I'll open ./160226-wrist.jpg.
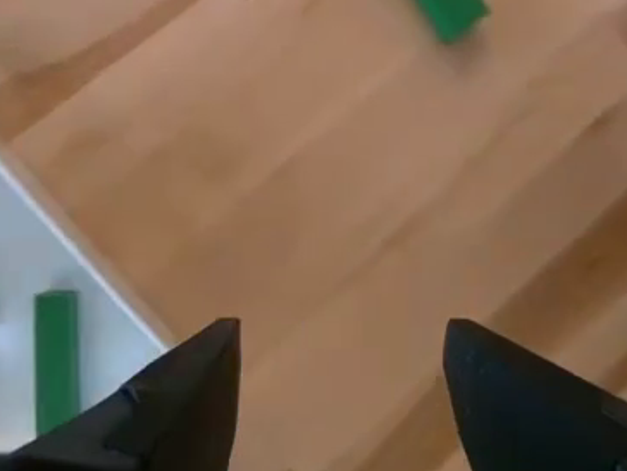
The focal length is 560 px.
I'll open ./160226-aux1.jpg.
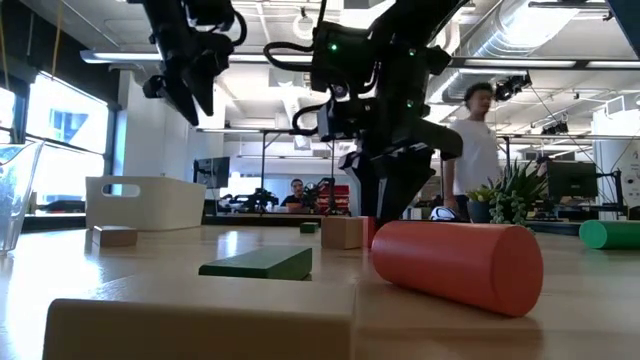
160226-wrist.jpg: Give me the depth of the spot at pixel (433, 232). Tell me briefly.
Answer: It's about 30 centimetres away.
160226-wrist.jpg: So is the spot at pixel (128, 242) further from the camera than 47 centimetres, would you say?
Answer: no
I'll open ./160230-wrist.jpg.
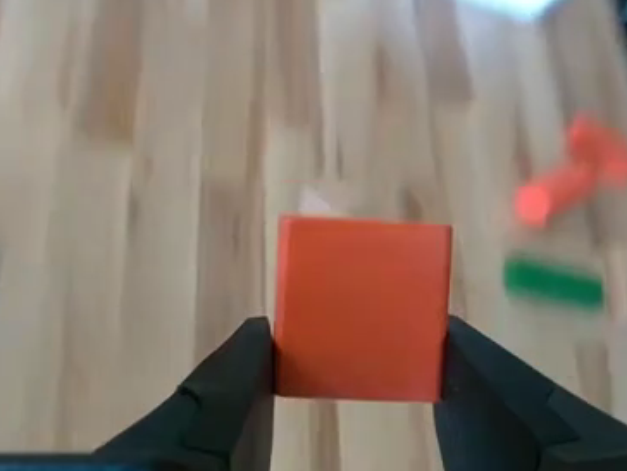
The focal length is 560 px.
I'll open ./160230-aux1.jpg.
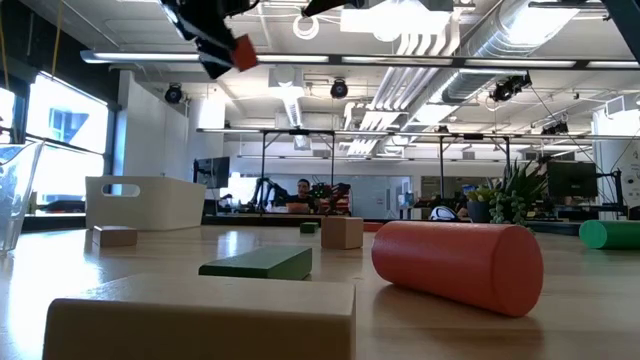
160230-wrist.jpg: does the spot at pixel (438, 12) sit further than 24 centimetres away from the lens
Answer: yes
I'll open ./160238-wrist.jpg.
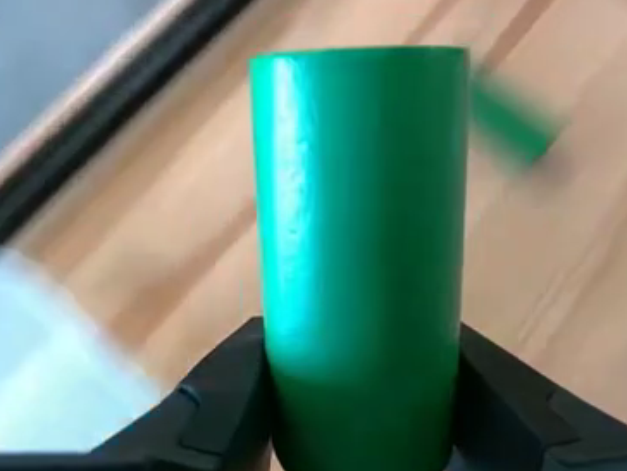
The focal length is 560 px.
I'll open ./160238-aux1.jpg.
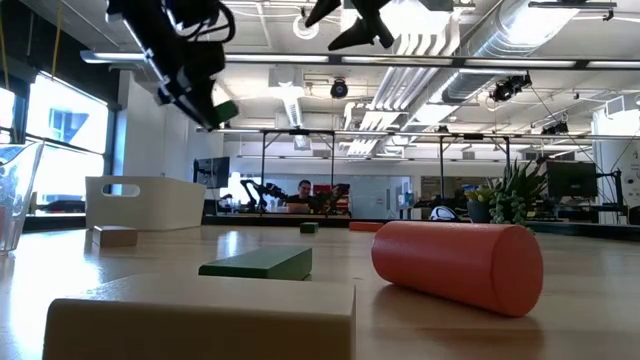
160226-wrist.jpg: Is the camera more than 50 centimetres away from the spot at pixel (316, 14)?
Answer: no
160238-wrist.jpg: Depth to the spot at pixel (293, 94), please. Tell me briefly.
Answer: Close to 7 centimetres.
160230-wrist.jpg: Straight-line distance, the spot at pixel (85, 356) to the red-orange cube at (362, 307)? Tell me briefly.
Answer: 26 centimetres
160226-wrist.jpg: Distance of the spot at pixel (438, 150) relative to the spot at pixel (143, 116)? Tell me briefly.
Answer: The distance is about 15 centimetres.
